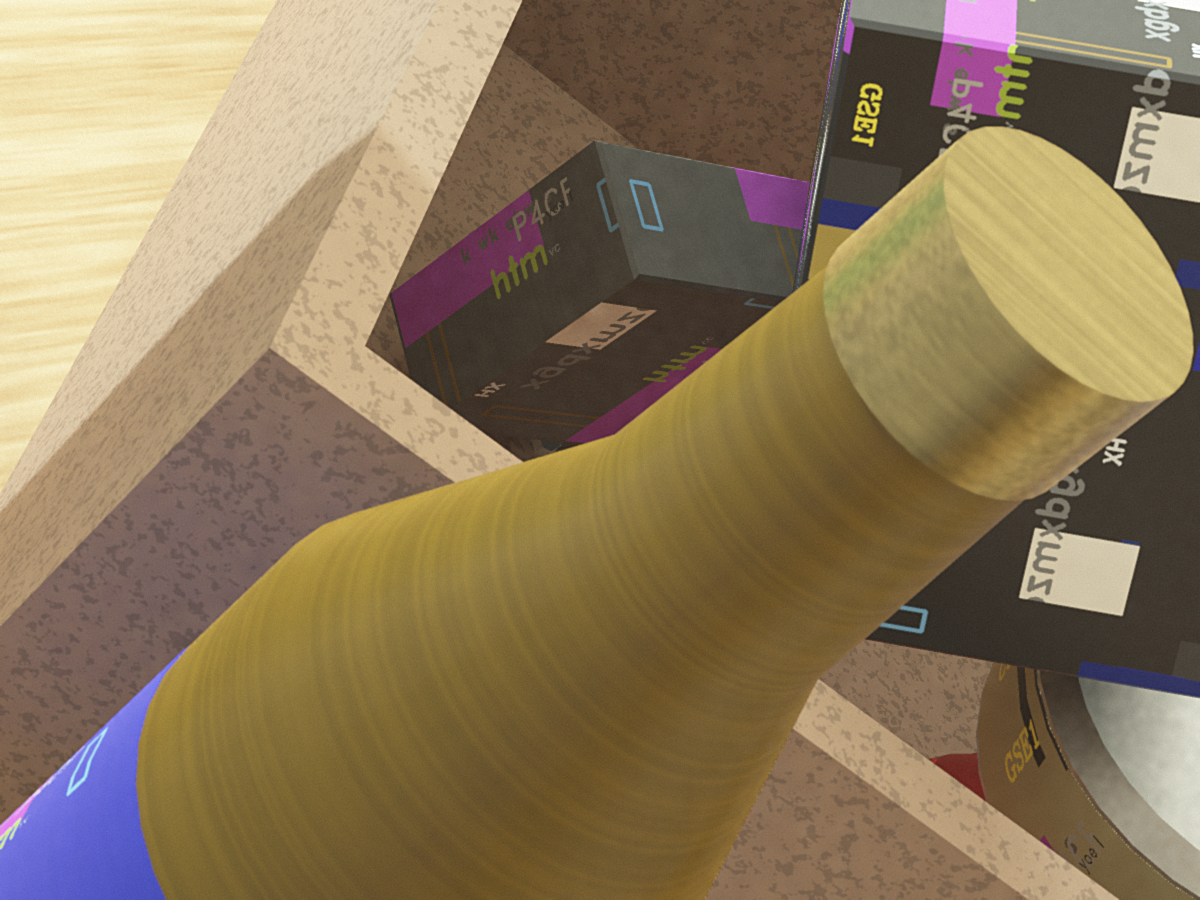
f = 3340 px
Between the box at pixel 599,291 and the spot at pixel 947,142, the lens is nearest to the spot at pixel 947,142.
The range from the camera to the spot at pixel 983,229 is 29.6 centimeters.
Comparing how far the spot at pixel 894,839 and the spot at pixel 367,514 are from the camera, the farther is the spot at pixel 894,839.
